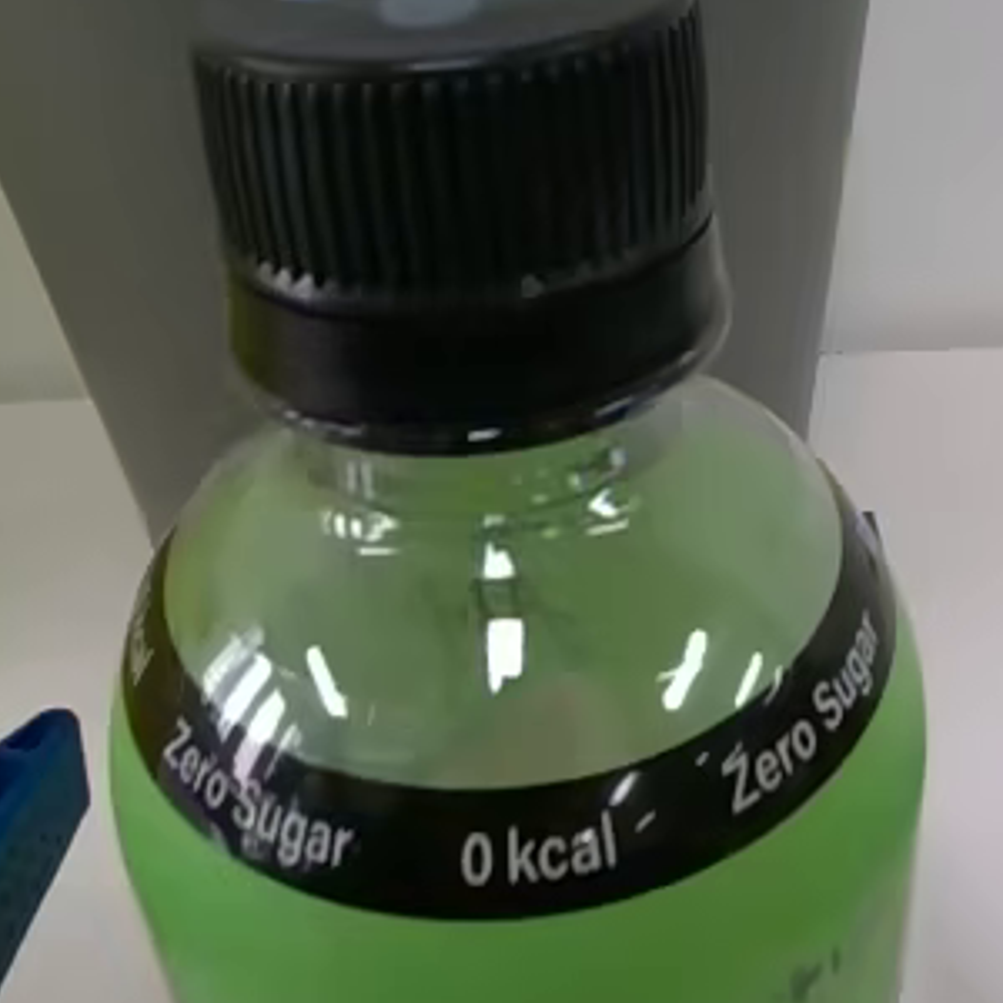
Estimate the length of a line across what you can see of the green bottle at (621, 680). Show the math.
True size ≈ 5.6 cm
Edge pixels: (122, 680), (917, 680)
Size in the image = 917 − 122 = 795 px
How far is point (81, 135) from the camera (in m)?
0.21
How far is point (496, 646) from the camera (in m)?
0.08
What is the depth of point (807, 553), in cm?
8.7
